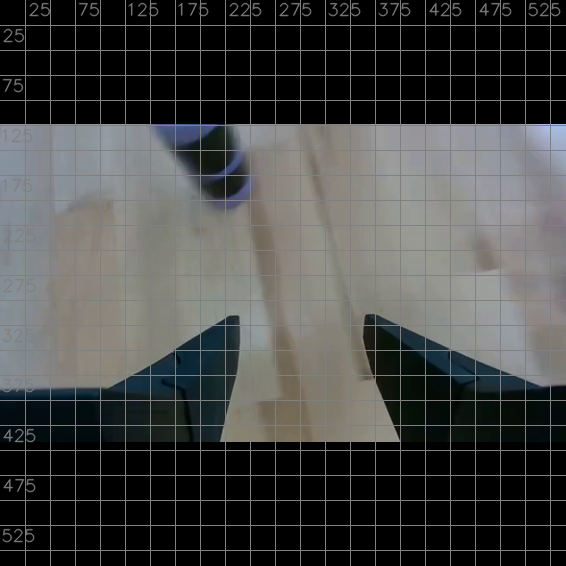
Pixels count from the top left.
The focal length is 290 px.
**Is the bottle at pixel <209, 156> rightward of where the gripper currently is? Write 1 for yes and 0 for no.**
0

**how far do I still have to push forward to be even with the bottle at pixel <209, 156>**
approximately 1.7 inches

